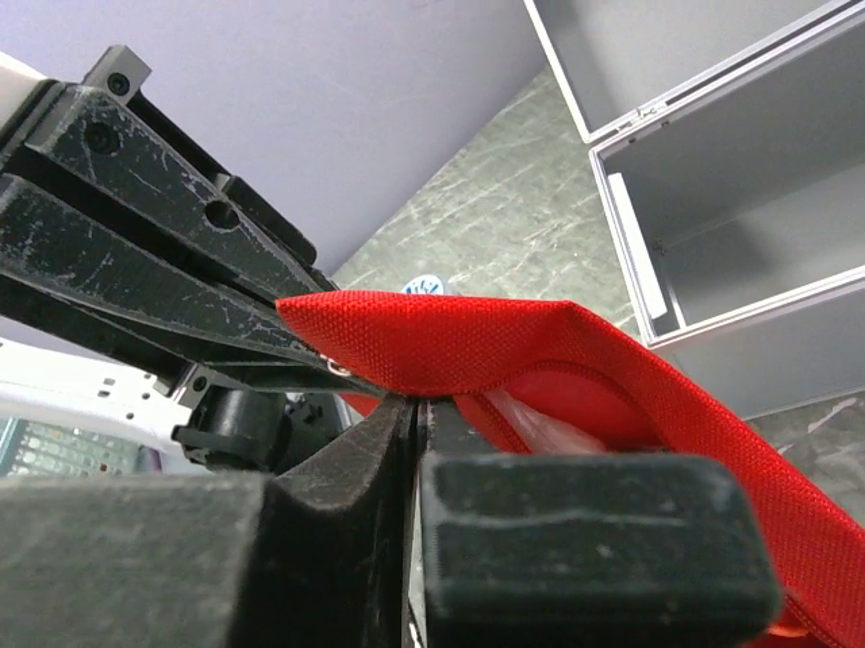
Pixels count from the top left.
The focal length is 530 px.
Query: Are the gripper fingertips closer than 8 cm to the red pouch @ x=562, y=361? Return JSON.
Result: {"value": true}
